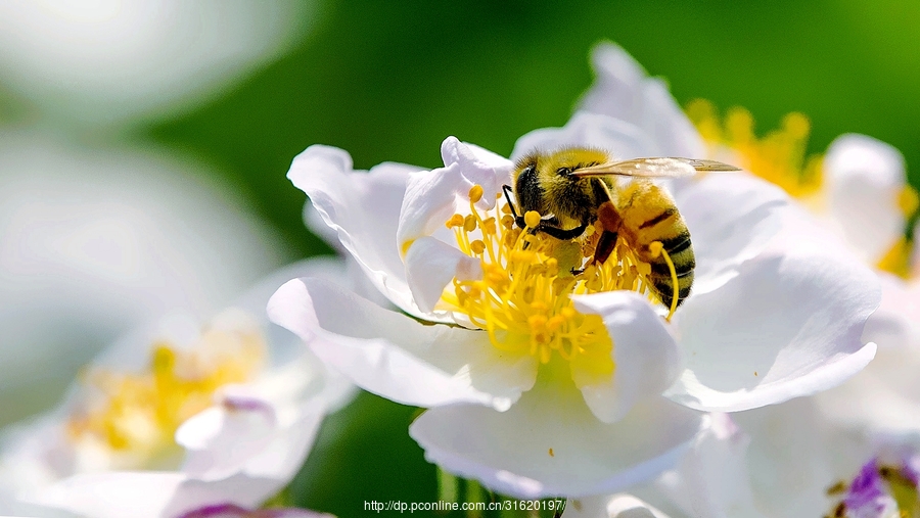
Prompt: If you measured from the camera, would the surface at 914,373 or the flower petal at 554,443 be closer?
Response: the flower petal at 554,443

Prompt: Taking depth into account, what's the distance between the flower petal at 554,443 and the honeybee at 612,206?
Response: 15 mm

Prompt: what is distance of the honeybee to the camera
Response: 95 mm

